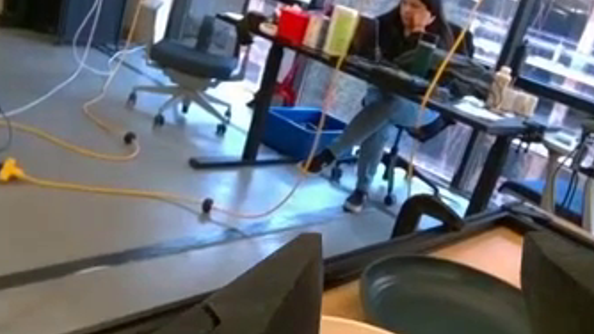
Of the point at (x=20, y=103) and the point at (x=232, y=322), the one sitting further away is the point at (x=20, y=103).
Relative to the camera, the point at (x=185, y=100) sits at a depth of 391 centimeters.
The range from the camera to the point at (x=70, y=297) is 181 centimeters.
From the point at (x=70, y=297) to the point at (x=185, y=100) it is 226 centimeters.
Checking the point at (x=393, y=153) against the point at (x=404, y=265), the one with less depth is the point at (x=404, y=265).
